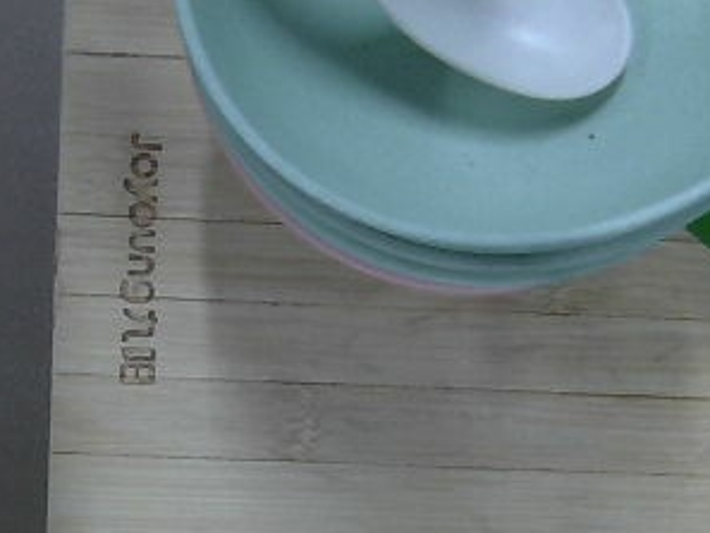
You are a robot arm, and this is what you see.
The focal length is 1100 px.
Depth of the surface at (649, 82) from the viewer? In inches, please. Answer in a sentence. From where the picture was taken, the surface at (649, 82) is about 10.3 in away.
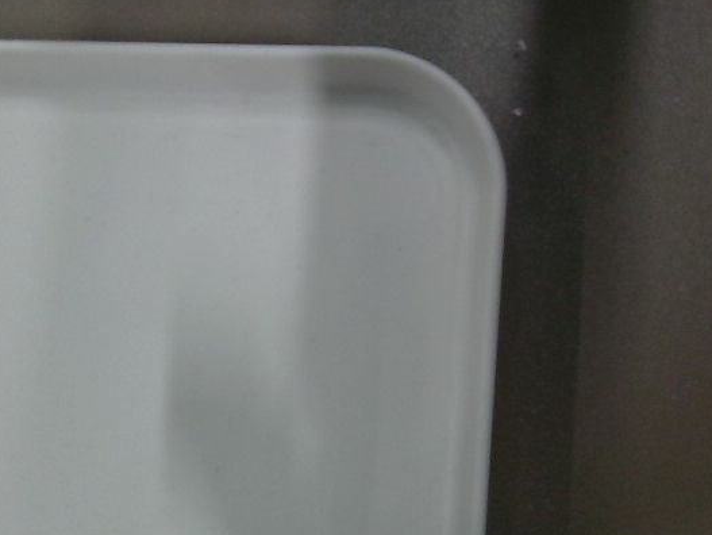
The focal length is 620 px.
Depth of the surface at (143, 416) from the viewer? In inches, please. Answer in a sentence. From where the picture was taken, the surface at (143, 416) is about 6.4 in away.
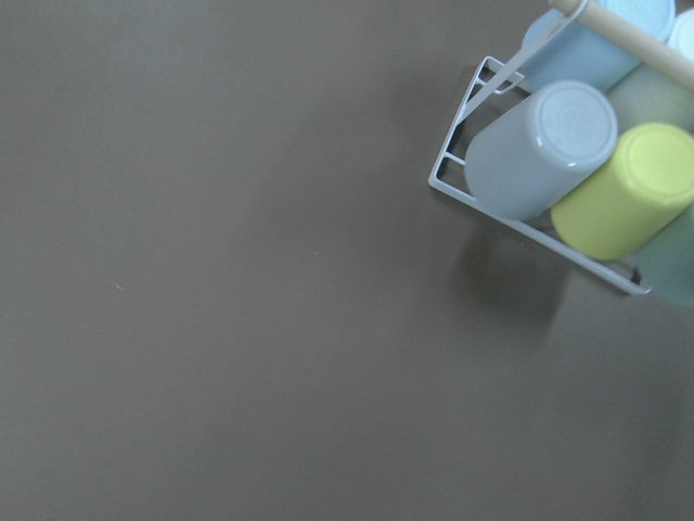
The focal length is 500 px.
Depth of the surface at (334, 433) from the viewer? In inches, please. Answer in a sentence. From where the picture was taken, the surface at (334, 433) is about 15.6 in away.
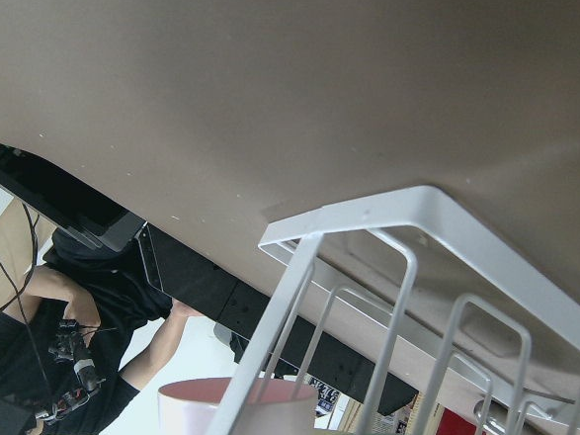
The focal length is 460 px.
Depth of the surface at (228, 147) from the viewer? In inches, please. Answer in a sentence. From where the picture was taken, the surface at (228, 147) is about 7.3 in away.
